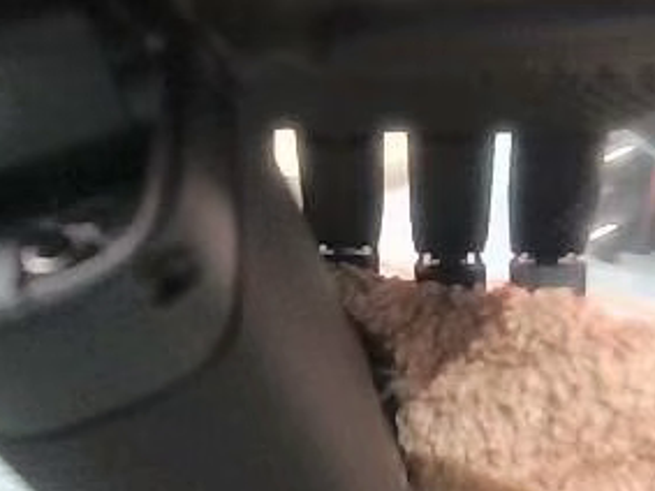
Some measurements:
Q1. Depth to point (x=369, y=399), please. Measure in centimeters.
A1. 8.7 centimetres.

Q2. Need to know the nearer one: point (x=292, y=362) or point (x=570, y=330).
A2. Point (x=292, y=362).

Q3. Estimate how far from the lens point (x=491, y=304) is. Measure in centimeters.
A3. 10.4 centimetres.

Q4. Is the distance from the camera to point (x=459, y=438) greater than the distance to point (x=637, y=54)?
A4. Yes.

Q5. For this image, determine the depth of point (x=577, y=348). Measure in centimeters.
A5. 9.9 centimetres.

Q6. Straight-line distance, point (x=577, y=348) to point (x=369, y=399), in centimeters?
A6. 3.4 centimetres.

